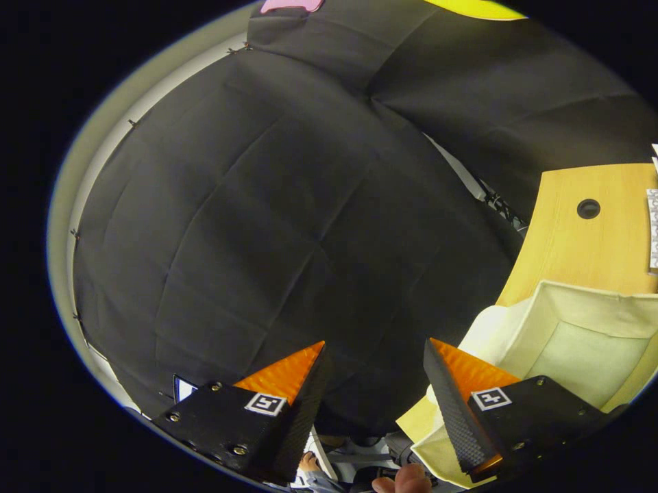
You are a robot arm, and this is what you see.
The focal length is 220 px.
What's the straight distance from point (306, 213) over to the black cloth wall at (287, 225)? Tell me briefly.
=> The black cloth wall at (287, 225) lies at a distance from point (306, 213) of about 7.3 centimetres.
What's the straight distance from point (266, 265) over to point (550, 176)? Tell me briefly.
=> Point (550, 176) lies at a distance from point (266, 265) of about 87.4 centimetres.
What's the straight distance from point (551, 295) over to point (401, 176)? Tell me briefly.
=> Point (401, 176) lies at a distance from point (551, 295) of about 65.9 centimetres.
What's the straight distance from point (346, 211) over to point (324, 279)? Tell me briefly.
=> Point (324, 279) lies at a distance from point (346, 211) of about 25.7 centimetres.
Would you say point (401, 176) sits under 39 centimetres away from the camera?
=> No.
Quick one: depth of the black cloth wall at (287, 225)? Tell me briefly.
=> The camera sees the black cloth wall at (287, 225) at a depth of 68.6 centimetres.
